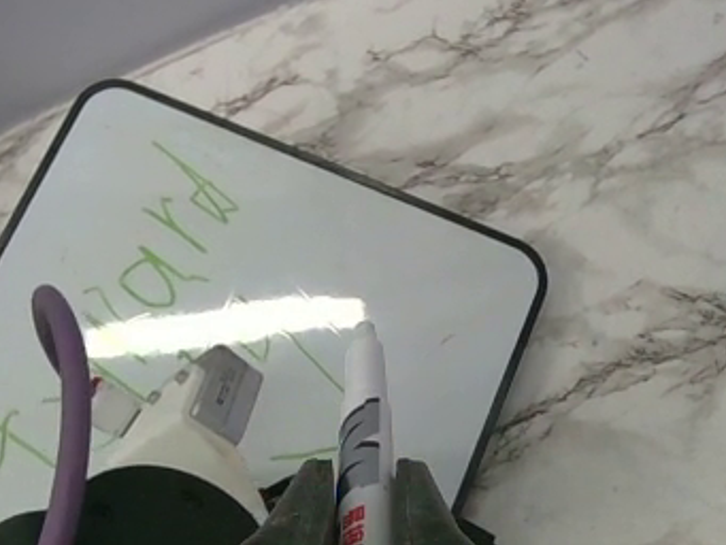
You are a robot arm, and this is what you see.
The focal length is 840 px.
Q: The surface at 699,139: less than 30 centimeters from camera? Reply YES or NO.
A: NO.
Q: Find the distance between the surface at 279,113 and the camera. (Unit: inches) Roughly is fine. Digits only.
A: 27
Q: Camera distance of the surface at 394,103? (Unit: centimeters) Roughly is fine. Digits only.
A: 63
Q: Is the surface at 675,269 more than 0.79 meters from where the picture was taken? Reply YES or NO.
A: NO.
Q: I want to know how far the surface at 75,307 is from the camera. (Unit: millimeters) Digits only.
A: 488
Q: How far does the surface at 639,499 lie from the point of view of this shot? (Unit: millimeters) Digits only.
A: 433
